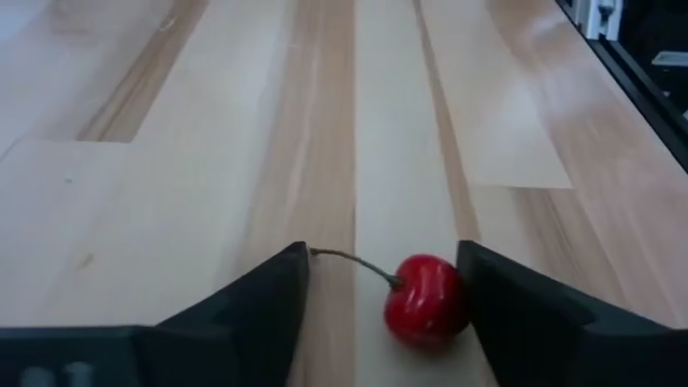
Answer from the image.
How far is the fingertip position from the curved stem near <392, 280>? About 1.4 centimetres from the curved stem near <392, 280>.
